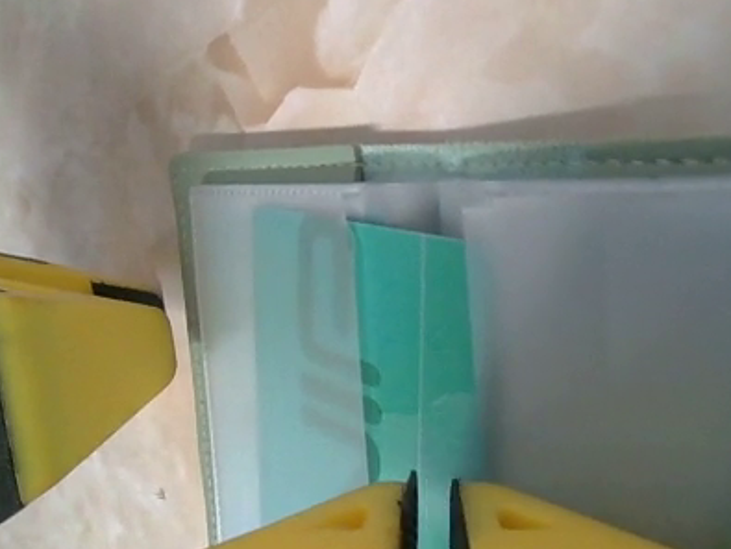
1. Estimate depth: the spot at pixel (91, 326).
13.5 centimeters
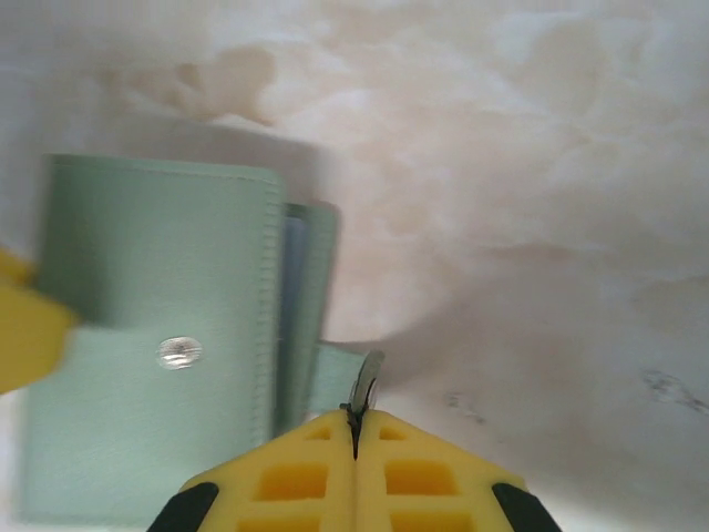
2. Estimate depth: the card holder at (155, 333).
11.7 centimeters
